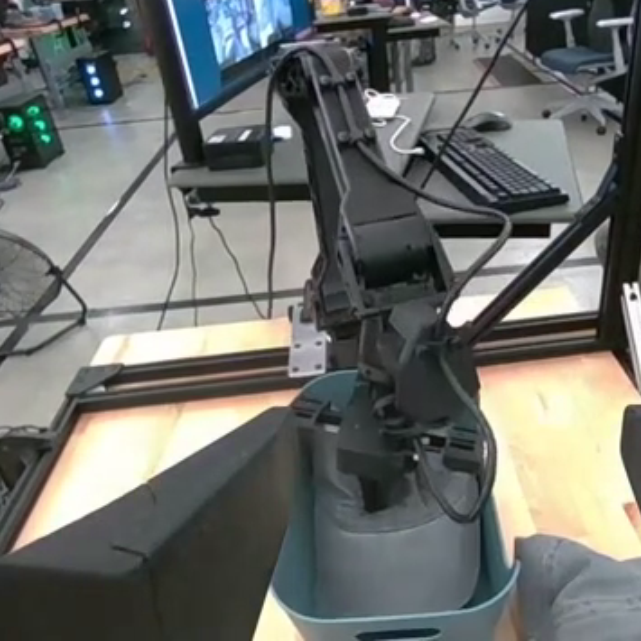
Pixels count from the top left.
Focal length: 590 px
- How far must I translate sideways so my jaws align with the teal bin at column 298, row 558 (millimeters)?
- 90mm to the left
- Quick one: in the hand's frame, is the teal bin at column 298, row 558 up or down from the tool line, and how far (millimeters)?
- 277mm down
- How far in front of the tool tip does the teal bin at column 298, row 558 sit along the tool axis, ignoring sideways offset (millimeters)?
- 272mm
